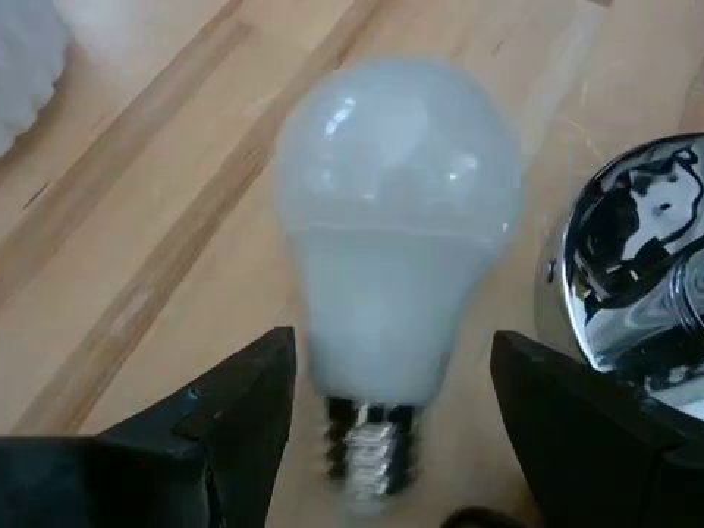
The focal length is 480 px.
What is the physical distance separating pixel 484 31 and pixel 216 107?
0.10 metres

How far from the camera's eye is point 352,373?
0.356 feet

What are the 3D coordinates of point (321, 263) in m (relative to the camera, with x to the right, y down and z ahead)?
(-0.007, 0.000, 0.113)

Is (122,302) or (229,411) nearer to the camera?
(229,411)

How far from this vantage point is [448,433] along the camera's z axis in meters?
0.12

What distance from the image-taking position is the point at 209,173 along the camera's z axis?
15.2 centimetres

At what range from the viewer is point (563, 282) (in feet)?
0.38

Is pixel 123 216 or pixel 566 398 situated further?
pixel 123 216

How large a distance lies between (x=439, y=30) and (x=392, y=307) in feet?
0.40

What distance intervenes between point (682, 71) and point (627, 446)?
0.16m

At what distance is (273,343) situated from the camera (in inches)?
3.73

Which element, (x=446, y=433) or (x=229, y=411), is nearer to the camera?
(x=229, y=411)

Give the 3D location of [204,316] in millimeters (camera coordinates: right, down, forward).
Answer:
(-42, 15, 133)

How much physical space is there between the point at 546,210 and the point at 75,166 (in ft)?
0.50

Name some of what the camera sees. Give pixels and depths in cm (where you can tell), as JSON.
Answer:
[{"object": "lightbulb", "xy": [395, 220], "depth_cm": 11.0}, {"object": "shiny silver disc fixture", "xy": [678, 264]}]

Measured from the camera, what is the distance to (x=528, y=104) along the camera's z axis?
6.45 inches

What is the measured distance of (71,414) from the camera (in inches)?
4.88

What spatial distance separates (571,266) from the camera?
11.8cm
